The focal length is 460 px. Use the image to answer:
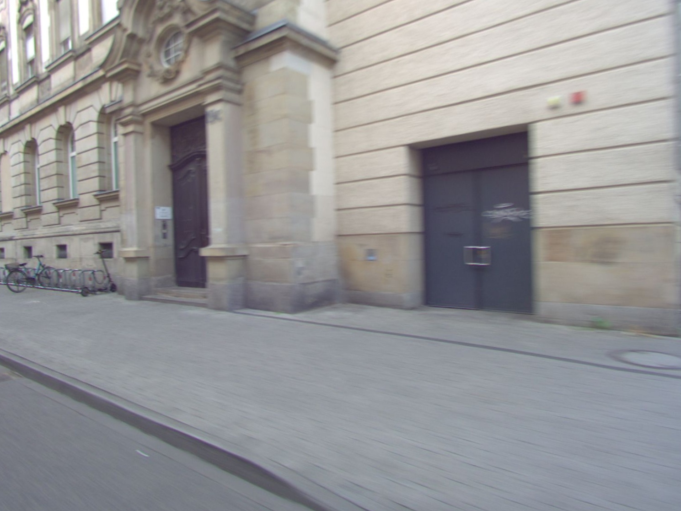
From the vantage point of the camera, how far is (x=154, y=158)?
10.9 m

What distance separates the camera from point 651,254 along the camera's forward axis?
663 cm

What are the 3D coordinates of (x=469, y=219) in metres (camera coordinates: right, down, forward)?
(2.36, -0.66, 8.74)

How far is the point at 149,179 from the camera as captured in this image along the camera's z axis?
10865 millimetres

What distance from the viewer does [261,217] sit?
8.97 metres

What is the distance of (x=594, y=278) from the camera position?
7002mm

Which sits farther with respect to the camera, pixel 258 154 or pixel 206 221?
pixel 206 221

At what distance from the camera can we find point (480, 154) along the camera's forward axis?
8.53 metres

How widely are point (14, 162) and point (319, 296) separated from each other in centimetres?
1747

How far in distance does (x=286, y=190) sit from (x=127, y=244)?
16.6 ft

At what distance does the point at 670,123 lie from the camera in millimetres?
6449

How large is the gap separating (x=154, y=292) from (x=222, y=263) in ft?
10.2

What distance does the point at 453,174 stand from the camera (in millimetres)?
8853

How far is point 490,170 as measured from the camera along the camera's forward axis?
846 centimetres

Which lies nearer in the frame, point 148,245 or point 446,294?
point 446,294

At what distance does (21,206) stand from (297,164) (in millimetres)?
16079

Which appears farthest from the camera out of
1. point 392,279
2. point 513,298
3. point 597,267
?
point 392,279

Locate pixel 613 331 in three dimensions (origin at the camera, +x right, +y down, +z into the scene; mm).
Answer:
(3773, 1027, 6772)

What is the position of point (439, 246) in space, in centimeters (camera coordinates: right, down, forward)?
(191, -17, 909)

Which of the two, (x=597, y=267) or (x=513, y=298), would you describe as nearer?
(x=597, y=267)

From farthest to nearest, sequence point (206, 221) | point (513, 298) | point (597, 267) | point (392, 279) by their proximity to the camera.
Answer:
point (206, 221), point (392, 279), point (513, 298), point (597, 267)

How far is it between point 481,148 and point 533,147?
1.25 m

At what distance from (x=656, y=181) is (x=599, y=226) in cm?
87
